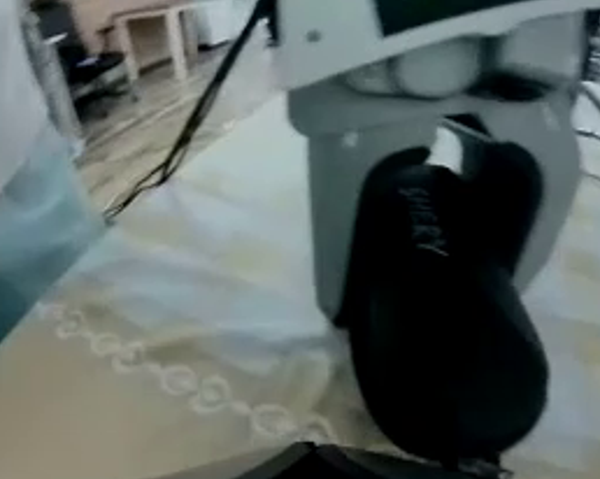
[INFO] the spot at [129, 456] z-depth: 4.9 inches
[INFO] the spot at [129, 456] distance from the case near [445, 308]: 5.5 inches
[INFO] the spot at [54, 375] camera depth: 6.1 inches
